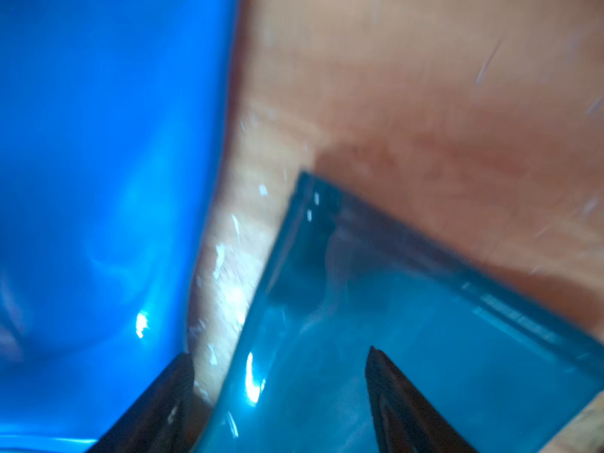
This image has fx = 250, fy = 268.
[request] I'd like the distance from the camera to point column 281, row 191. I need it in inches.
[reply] 5.8
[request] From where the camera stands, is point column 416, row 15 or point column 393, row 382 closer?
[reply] point column 393, row 382
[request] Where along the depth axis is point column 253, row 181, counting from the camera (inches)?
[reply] 5.8
